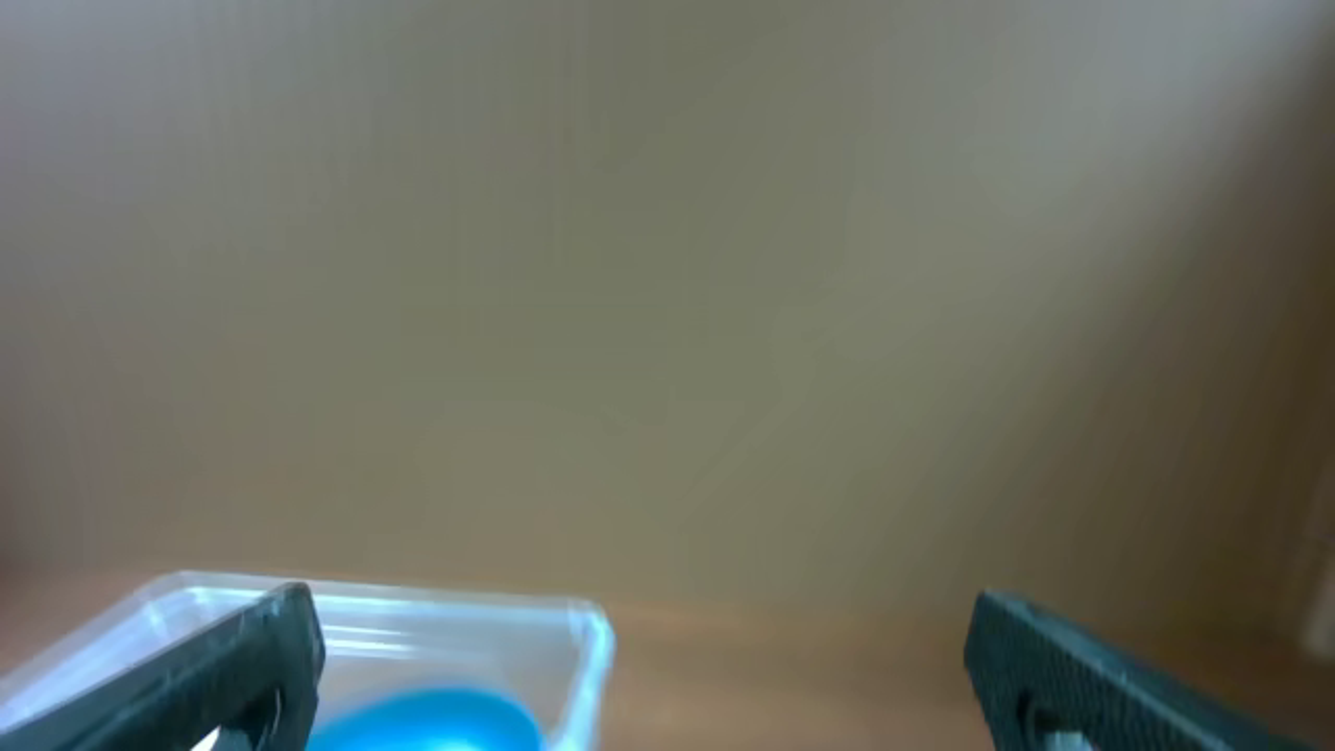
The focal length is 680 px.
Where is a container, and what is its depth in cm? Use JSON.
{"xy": [522, 647], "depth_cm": 53.3}
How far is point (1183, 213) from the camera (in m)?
0.582
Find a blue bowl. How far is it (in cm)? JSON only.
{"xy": [439, 718], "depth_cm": 52.9}
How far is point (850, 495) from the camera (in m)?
0.696
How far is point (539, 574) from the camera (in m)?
0.770
